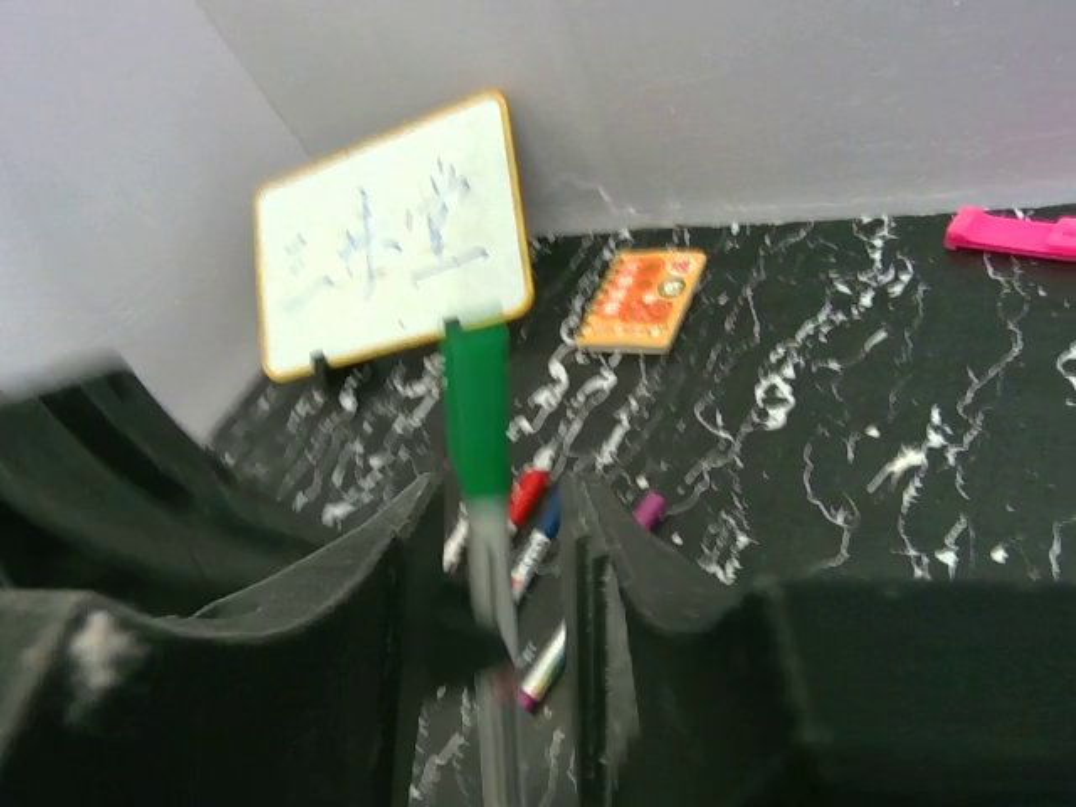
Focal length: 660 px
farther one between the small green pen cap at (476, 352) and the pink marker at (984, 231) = pink marker
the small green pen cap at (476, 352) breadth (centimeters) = 1.3
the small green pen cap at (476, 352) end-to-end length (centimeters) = 3.6
